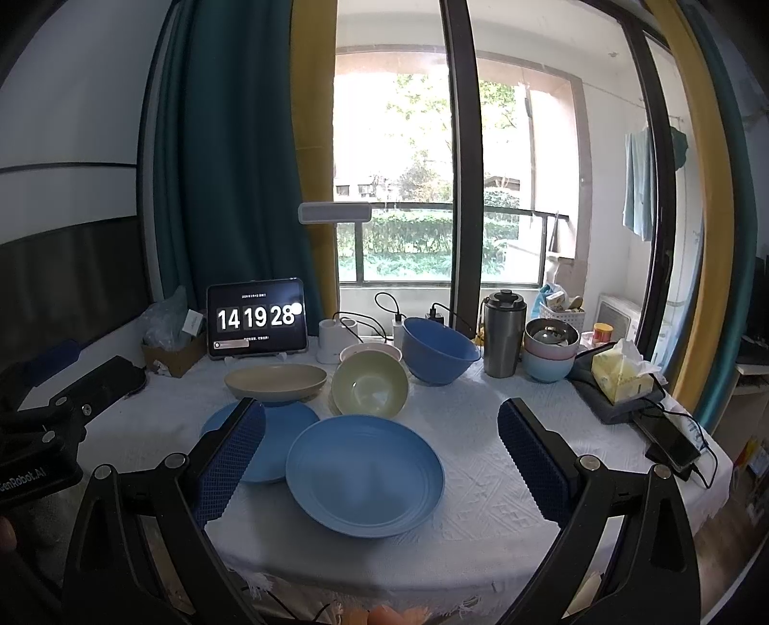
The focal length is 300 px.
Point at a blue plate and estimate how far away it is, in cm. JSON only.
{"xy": [365, 473], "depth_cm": 33.8}
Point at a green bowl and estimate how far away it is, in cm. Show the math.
Position in the image: (368, 383)
Edges: (332, 378), (408, 385)
Size in the image = sqrt((408 - 332)**2 + (385 - 378)**2) = 76 px
Real size ~ 12.0 cm
Depth = focal length * real size / size in the image = 300 * 12.0 / 76 = 47.4 cm
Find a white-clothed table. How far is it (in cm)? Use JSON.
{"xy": [505, 481], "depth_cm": 32.2}
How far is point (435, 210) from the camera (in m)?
2.139
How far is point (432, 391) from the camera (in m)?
0.545
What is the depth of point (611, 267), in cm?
200.6
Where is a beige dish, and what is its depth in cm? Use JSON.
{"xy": [275, 381], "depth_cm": 56.5}
